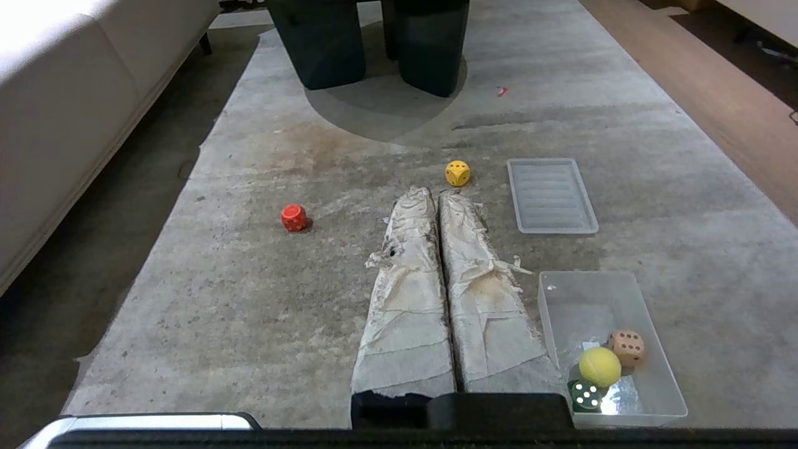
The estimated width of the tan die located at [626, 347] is 5.6 cm.
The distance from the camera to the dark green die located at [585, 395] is 65.5 cm.
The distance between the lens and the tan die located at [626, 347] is 70.3 cm.
